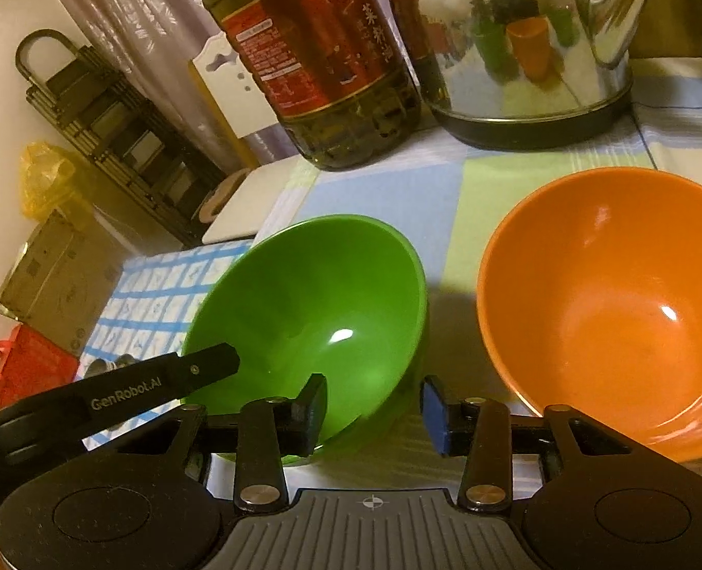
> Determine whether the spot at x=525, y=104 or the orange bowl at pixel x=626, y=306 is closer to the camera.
The orange bowl at pixel x=626, y=306
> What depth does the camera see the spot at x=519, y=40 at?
24.0 cm
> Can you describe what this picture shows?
A black gripper is in front of a green bowl and an orange bowl on a cloth-covered table, with a bottle and a shiny metal container behind them.
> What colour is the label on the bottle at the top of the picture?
The label on the bottle is mainly red.
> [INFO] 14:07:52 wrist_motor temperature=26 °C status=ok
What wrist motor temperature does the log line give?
26 °C
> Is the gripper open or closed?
The gripper is open, with a gap between its two fingers.
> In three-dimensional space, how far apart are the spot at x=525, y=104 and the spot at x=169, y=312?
100.3 cm
